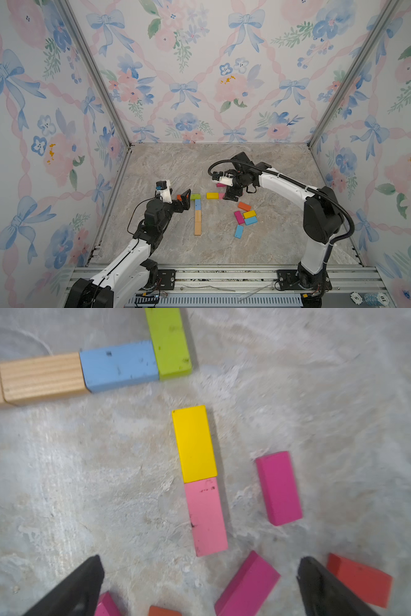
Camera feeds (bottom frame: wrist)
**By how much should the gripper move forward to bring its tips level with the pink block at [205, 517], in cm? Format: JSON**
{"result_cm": 7.2}

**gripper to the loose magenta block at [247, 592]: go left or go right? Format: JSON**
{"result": "right"}

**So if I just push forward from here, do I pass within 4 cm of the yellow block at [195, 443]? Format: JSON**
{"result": true}

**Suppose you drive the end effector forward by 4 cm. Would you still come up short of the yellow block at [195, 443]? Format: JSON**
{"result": true}

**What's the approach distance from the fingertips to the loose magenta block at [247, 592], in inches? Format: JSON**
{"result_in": 1.8}

